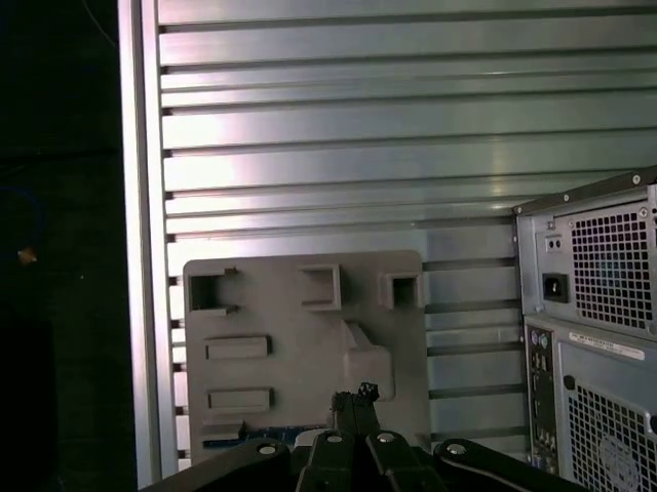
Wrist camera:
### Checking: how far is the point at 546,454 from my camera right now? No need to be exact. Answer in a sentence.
The point at 546,454 sits about 340 millimeters away.

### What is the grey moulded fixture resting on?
It is resting on the ridged metal table.

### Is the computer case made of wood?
No, it looks like metal.

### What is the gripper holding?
The gripper doesn't appear to be holding anything.

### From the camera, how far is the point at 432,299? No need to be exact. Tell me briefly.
Estimated at 379 millimeters.

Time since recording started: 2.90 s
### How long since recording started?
2.90 s

